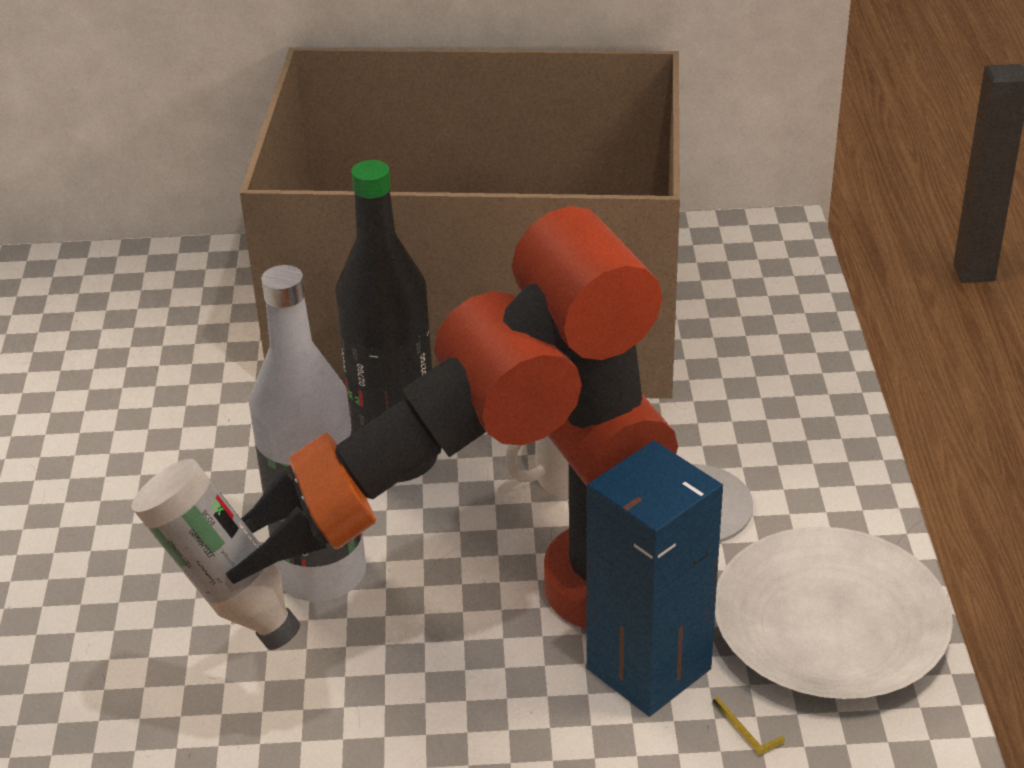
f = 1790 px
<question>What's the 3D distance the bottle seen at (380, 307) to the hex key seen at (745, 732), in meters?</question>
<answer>0.45 m</answer>
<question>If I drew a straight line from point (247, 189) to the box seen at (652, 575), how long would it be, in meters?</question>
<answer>0.53 m</answer>
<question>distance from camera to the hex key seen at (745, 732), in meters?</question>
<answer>1.34 m</answer>
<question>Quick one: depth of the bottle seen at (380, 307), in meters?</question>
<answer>1.46 m</answer>
